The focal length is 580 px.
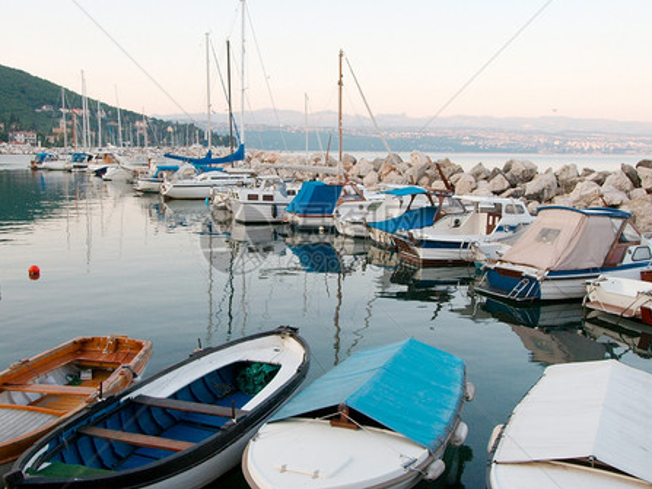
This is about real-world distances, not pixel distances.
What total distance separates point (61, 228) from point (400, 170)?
30.1 metres

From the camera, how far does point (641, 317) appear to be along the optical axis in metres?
16.4

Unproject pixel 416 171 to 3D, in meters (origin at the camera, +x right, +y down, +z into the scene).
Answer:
(7.31, -5.95, 47.32)

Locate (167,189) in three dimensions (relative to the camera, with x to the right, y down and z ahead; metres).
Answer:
(-12.81, -4.43, 45.94)

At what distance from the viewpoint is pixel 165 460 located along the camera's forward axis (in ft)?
21.3

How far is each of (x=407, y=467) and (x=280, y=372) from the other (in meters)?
3.38

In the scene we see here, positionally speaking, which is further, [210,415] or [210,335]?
[210,335]

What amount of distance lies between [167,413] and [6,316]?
9558 millimetres

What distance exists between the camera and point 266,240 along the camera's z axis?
29180 millimetres

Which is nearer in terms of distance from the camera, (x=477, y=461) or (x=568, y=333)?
(x=477, y=461)

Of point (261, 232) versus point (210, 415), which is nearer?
point (210, 415)

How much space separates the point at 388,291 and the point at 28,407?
43.5 feet

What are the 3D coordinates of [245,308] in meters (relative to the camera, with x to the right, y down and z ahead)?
(-2.35, 1.86, 16.68)

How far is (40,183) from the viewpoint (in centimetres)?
5995

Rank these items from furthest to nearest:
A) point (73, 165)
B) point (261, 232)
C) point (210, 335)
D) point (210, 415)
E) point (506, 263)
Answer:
point (73, 165) > point (261, 232) > point (506, 263) > point (210, 335) > point (210, 415)

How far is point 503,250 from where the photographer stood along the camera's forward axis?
2078cm

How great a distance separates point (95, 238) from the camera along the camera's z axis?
28124 millimetres

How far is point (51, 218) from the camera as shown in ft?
114

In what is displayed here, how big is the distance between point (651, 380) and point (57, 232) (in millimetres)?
27991

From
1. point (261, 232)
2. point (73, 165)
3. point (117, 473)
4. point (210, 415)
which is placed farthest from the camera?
point (73, 165)

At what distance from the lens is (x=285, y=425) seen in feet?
24.0

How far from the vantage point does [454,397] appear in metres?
8.32

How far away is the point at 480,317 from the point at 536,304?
2549 millimetres
